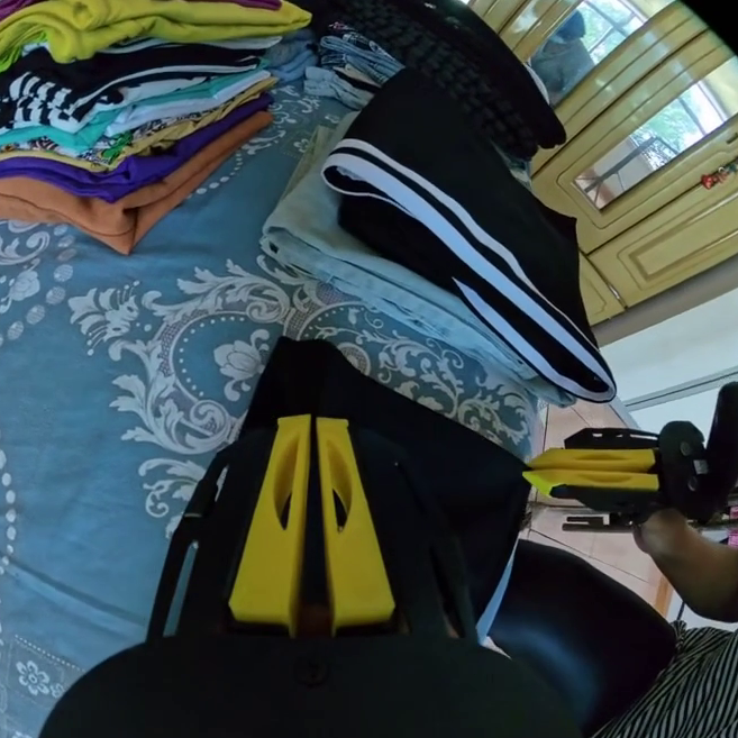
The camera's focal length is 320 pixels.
I want to know how far pixel 92,507 is from the camera. Report lengths in inches.
Answer:
About 6.7 inches
Find the depth of pixel 205,271. Report lengths in inches.
Answer:
About 11.0 inches
I need the actual distance from pixel 205,271 to pixel 92,507, not the on-screen one. Report lengths in inches.
Answer:
About 9.4 inches
